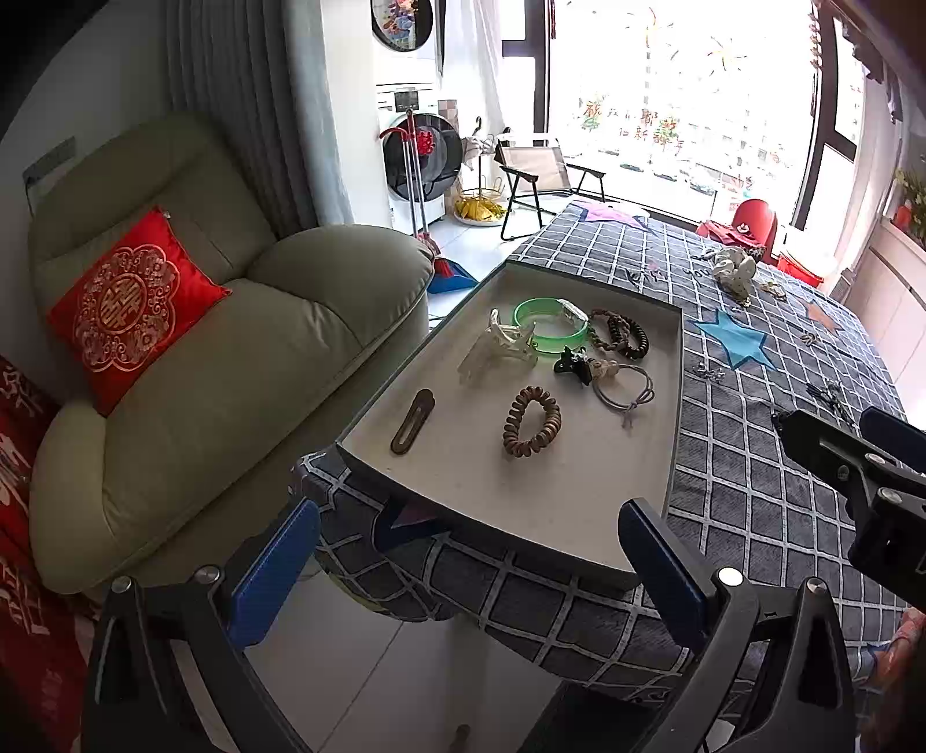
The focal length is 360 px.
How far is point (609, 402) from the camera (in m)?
0.279
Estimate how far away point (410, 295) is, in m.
0.605
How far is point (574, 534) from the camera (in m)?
0.211
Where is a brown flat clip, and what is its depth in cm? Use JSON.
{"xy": [412, 420], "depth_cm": 27.5}
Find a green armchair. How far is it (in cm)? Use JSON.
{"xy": [220, 348], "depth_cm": 50.1}
